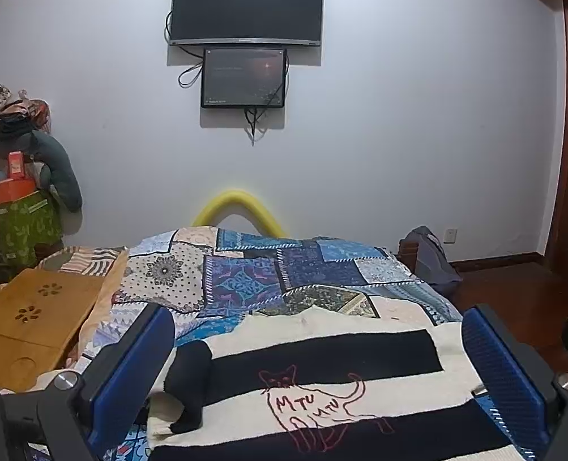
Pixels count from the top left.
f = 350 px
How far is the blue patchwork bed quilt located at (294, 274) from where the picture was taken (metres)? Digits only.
0.913
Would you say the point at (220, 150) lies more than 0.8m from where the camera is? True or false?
True
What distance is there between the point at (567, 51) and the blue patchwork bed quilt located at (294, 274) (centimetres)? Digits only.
235.3
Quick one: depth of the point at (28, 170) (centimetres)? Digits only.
134.2
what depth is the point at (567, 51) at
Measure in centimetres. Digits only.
151.9
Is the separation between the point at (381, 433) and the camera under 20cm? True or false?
False
